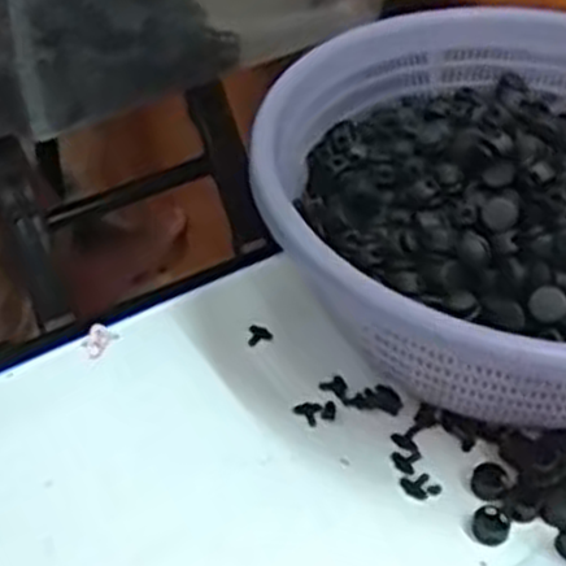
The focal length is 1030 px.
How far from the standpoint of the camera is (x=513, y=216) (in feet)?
1.664

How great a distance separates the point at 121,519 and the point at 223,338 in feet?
0.417

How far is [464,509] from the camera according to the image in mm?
512

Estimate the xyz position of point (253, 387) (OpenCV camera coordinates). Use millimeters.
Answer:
(-16, 56, 563)

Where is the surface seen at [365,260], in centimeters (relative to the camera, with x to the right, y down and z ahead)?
(4.0, -1.2, 51.3)

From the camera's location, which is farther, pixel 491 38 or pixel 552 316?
pixel 491 38

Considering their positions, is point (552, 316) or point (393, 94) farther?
point (393, 94)

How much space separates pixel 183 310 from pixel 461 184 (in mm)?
176

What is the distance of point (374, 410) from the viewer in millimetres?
552

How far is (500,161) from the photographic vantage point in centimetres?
53.4

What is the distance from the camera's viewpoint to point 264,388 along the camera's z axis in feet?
1.843

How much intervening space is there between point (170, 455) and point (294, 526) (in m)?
0.074

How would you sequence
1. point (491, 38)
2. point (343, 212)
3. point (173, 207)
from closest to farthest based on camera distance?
point (343, 212), point (491, 38), point (173, 207)

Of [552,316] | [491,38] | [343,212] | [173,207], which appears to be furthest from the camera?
[173,207]

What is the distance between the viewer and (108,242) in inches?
53.85

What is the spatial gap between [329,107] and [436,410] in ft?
0.631

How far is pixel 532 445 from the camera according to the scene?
534 millimetres

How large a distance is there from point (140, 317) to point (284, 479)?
0.135 metres

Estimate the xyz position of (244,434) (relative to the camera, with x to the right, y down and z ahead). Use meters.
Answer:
(-0.020, 0.078, 0.540)

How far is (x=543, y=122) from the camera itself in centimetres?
56.8

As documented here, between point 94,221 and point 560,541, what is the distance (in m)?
0.952

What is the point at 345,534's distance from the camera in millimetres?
502

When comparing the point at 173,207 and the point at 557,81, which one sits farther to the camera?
the point at 173,207
